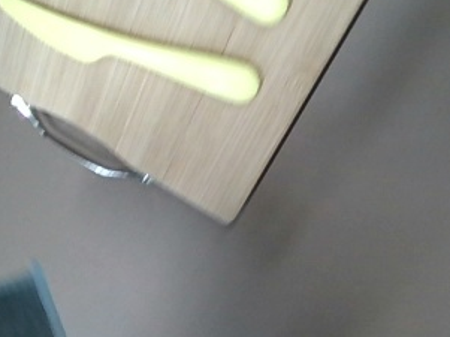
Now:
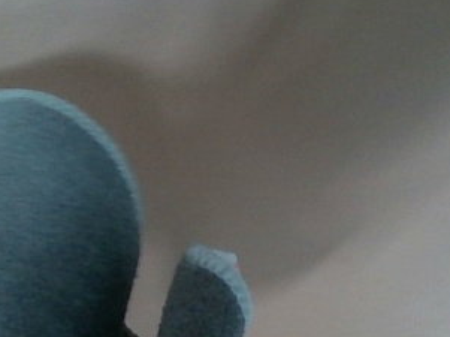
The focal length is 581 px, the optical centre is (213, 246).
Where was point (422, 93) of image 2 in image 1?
out of view
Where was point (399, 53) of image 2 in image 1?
out of view
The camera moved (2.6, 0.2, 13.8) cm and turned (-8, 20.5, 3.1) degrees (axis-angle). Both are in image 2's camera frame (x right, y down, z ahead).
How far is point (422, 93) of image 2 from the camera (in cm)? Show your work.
Same point in image 1: out of view, so can't triangulate
Estimated depth: about 24.1 cm
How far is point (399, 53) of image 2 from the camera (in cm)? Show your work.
Same point in image 1: out of view, so can't triangulate
Estimated depth: about 23.2 cm
